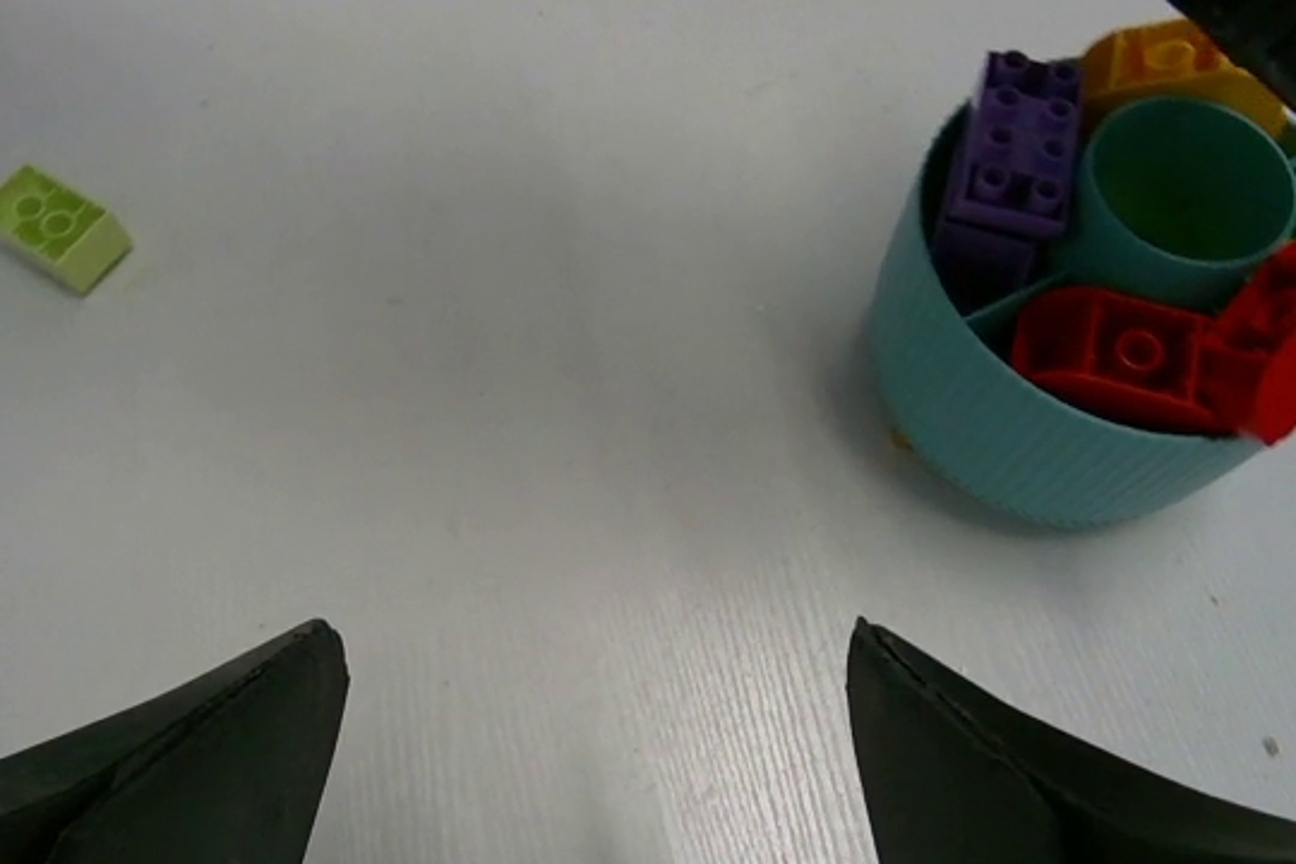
From the camera, which is not to the right of the other, the lime green lego at (x=39, y=217) or the purple lego at (x=1014, y=166)?
[A] the lime green lego [B] the purple lego
A
After a horizontal flip of the image, would the purple lego at (x=1014, y=166) sit on the right side of the lime green lego at (x=39, y=217)?
[A] yes [B] no
B
If someone accidentally deleted half the image and the part of the round teal bowl at (x=1021, y=450) vanished, which half went, right or left?
[A] right [B] left
A
Which half of the frame is the better place to drop a tool that must not touch the part of the round teal bowl at (x=1021, y=450), left or right?
[A] right [B] left
B
